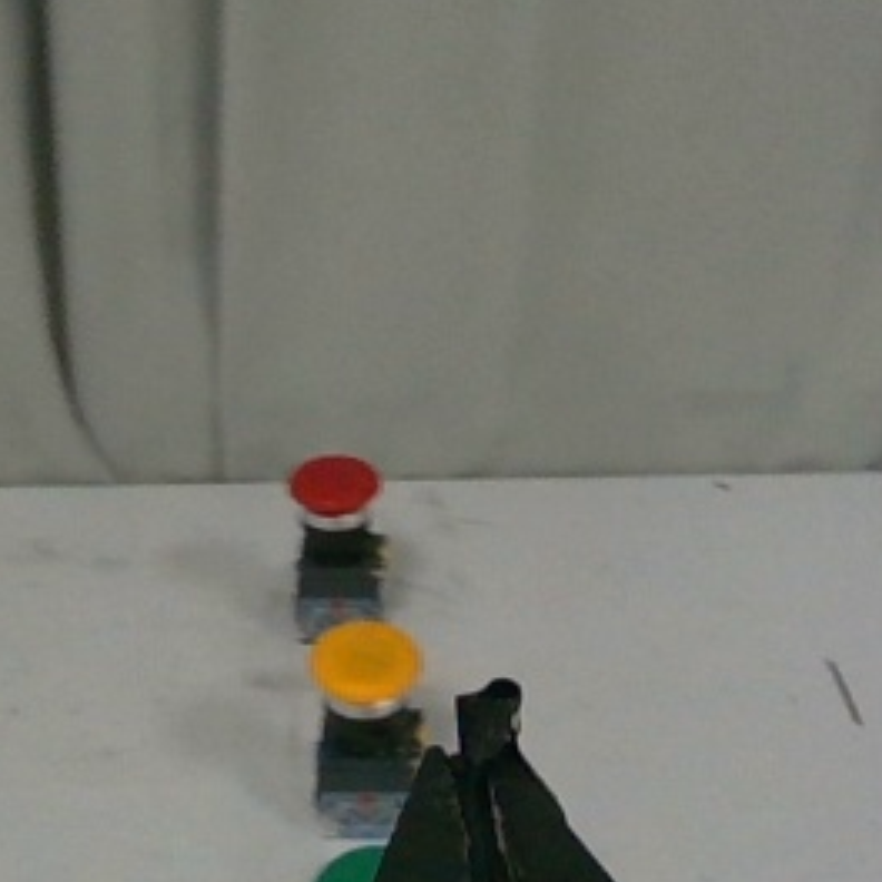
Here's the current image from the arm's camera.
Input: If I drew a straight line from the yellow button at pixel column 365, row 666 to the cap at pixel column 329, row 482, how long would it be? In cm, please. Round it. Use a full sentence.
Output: The actual distance between the yellow button at pixel column 365, row 666 and the cap at pixel column 329, row 482 is close to 11cm.
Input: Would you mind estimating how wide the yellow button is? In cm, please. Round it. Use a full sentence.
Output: To fit around the yellow button, the fingers should spread 4cm.
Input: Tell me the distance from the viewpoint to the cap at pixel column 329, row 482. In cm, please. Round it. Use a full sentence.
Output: Measured from the camera, the cap at pixel column 329, row 482 is 54cm away.
